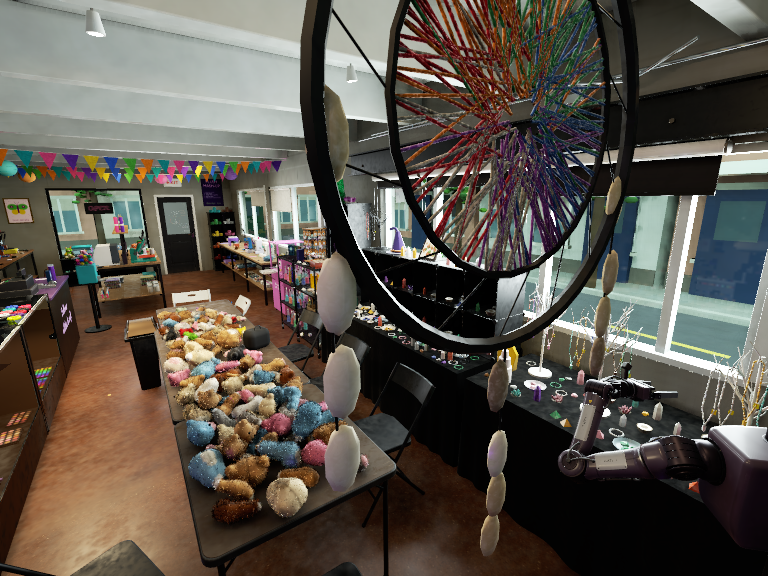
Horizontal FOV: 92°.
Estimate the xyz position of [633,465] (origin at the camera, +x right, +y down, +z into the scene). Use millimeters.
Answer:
(758, 539, 1130)

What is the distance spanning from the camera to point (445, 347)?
481 millimetres

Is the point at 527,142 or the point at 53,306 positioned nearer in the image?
the point at 527,142

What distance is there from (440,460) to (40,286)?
4.904m

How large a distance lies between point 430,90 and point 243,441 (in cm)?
176.3

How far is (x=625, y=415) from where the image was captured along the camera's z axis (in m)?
2.043

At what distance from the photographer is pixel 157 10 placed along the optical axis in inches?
54.04

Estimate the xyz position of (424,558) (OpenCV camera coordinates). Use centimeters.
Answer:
(22.2, 148.4, 204.0)

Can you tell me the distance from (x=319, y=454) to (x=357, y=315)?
2203mm

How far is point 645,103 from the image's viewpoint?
203.5 cm

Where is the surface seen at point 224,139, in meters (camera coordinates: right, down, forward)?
(-2.060, -1.918, 4.803)

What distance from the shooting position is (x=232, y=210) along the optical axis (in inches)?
402.31

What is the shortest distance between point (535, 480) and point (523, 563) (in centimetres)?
42.2

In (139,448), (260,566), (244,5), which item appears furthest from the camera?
(139,448)

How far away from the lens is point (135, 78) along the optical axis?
2309 mm

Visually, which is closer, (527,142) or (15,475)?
(527,142)

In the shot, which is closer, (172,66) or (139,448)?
(172,66)

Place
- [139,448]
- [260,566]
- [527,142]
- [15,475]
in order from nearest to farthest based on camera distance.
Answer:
[527,142] → [260,566] → [15,475] → [139,448]

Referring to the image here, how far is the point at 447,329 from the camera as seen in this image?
3.302m

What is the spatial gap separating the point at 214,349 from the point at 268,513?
5.799 ft

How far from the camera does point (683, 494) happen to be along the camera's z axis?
1510 millimetres

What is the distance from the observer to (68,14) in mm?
2072

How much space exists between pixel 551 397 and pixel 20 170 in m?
9.052
